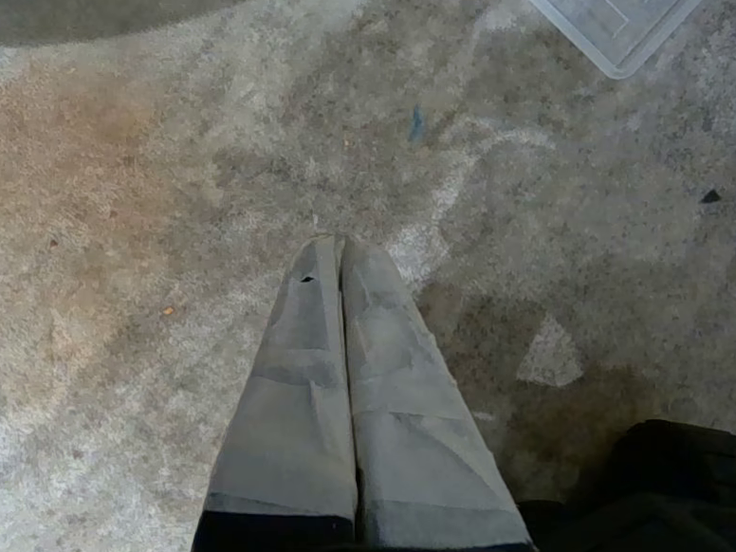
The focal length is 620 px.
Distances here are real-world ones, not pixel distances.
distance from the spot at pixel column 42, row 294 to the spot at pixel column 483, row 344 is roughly 14.9 inches
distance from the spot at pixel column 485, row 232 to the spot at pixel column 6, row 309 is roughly 16.1 inches
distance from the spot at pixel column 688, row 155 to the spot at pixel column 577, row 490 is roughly 12.0 inches
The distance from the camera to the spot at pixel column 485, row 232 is 21.0 inches.
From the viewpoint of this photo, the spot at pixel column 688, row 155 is 21.5 inches away.
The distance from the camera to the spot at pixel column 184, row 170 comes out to 19.0 inches.
